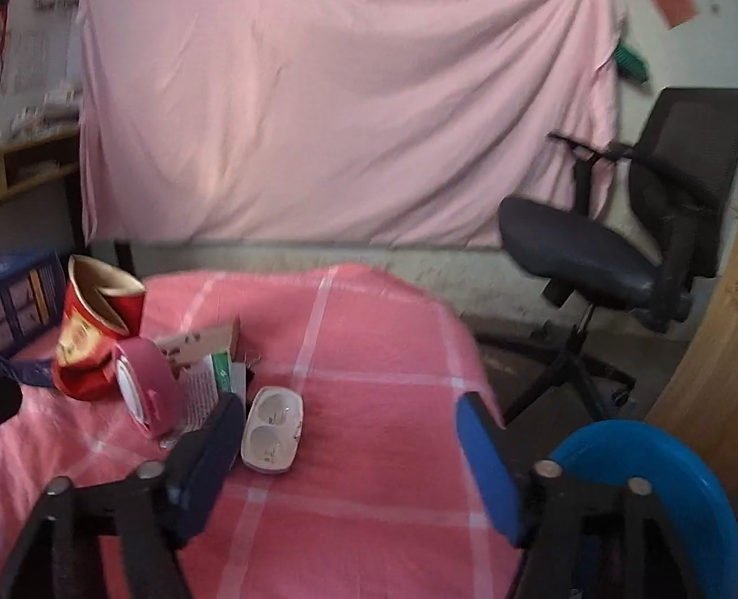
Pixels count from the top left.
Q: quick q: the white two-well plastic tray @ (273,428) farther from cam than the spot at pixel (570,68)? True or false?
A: false
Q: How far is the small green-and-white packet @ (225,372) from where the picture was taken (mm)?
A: roughly 180 mm
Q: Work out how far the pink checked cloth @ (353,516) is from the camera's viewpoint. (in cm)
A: roughly 13.3 cm
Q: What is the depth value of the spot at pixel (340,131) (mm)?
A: roughly 973 mm
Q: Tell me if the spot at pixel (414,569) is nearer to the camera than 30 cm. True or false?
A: true
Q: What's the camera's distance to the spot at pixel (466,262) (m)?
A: roughly 1.180 m
